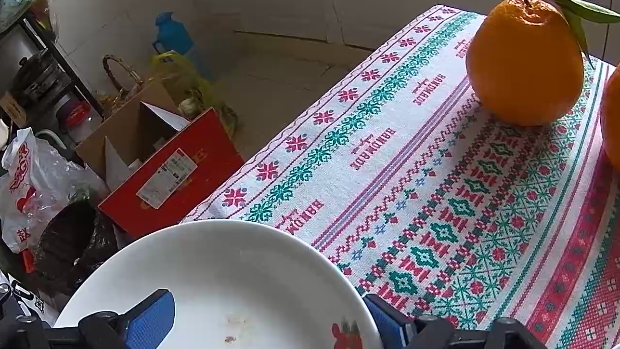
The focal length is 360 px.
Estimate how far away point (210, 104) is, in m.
1.13
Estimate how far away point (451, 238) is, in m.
0.17
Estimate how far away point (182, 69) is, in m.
1.08
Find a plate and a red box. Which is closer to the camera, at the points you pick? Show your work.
Plate: pixel (241, 303), depth ~ 16.0 cm
Red box: pixel (174, 173), depth ~ 72.8 cm
Depths: 16.0 < 72.8
Closer to the camera: plate
